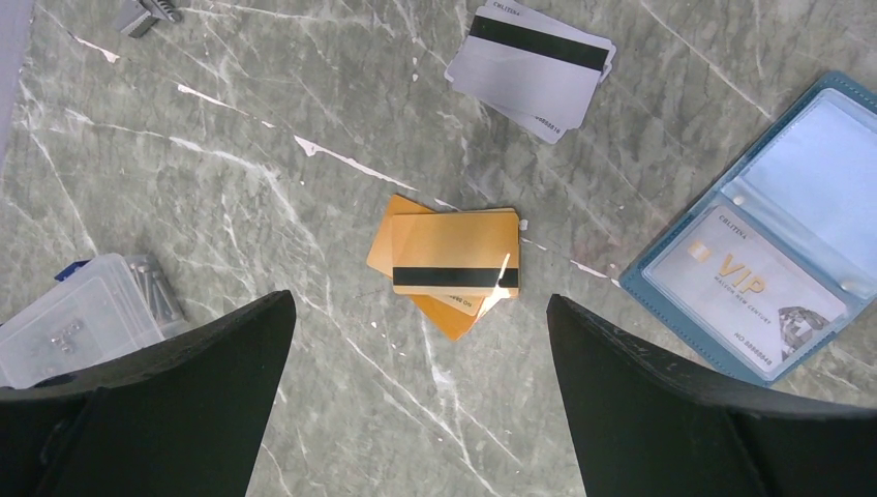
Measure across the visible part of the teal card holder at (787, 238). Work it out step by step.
Physical span ≈ 10.3 cm
Edges: (728, 169), (864, 308)
Span in the image = √((864 - 728)² + (308 - 169)²) = 194 px
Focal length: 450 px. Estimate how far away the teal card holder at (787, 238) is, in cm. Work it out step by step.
Distance = focal length · physical span / span in the image = 450 · 10.3 / 194 = 23.9 cm
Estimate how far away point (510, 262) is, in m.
0.29
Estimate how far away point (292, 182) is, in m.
0.33
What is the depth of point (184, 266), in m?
0.36
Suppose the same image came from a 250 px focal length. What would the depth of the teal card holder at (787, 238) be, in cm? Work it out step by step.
Distance = focal length · physical span / span in the image = 250 · 10.3 / 194 = 13.3 cm
